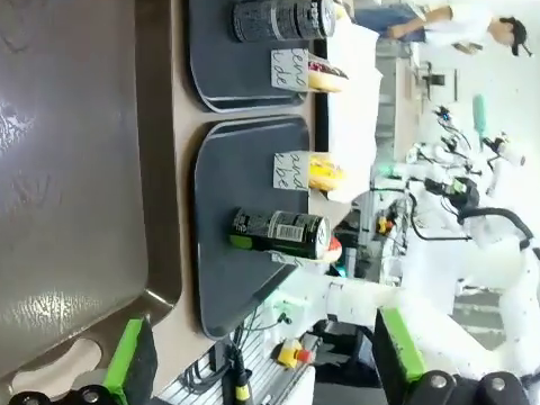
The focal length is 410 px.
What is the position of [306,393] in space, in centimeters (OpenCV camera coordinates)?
(13.8, 66.7, 132.4)

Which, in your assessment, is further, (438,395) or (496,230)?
(496,230)

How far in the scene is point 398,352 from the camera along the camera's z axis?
11.2 centimetres

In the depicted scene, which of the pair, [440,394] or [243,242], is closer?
[440,394]

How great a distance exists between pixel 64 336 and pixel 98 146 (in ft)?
0.495

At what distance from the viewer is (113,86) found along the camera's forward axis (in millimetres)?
297

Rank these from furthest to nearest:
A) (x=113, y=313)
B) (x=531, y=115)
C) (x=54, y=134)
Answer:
(x=531, y=115), (x=113, y=313), (x=54, y=134)

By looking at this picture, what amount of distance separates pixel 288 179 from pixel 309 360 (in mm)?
805

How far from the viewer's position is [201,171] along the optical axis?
42.6 centimetres

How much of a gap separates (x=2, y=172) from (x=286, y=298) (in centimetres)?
89.1

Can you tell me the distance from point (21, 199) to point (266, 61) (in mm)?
391

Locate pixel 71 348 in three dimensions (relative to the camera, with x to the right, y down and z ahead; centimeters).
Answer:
(-15.3, 11.6, 27.9)

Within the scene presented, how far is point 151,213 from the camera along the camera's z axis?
0.350 m

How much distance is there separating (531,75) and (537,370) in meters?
4.039

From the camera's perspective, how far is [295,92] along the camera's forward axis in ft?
2.086

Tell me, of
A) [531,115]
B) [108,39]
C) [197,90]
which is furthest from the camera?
[531,115]

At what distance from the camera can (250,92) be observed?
19.84 inches

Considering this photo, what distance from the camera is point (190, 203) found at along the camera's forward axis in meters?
0.412

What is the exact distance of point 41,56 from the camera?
0.232 metres

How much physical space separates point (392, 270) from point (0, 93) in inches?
112.45

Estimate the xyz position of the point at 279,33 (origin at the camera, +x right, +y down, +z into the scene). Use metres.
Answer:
(0.013, -0.193, 0.440)

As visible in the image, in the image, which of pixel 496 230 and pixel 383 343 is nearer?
pixel 383 343

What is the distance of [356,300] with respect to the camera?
0.970 meters
